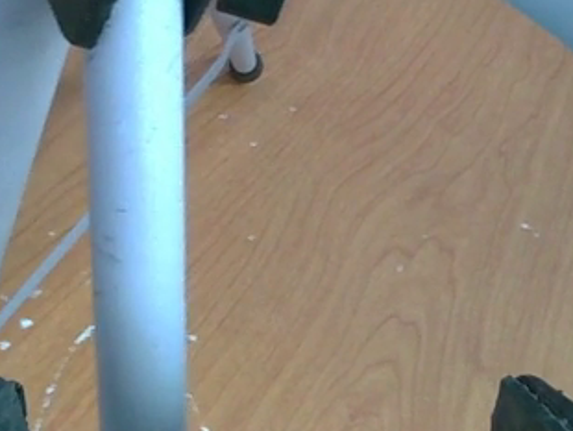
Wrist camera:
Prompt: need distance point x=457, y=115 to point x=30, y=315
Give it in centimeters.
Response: approx. 31.3 centimeters

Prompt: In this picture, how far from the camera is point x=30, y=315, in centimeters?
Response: approx. 29.5 centimeters

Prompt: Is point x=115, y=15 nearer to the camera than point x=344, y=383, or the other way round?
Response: point x=115, y=15

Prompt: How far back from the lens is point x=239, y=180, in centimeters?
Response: approx. 38.0 centimeters

